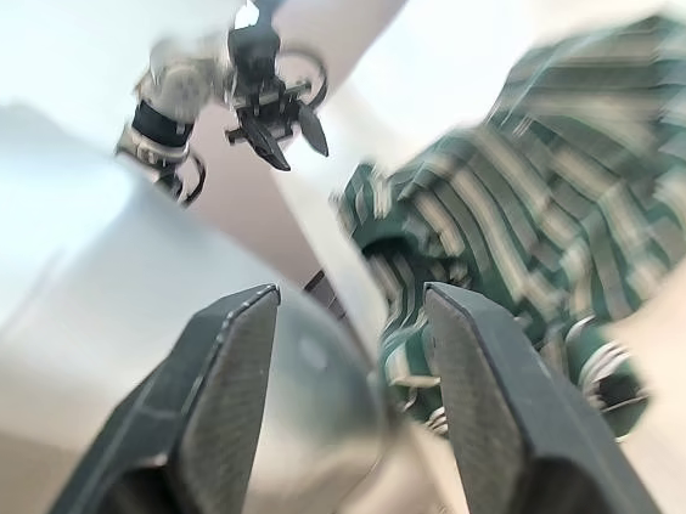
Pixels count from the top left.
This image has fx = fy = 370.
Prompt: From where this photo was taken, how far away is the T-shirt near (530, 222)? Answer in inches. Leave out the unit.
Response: 10.3

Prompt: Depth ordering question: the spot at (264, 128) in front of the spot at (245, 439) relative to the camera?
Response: no

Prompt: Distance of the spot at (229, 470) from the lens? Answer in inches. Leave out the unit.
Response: 2.5

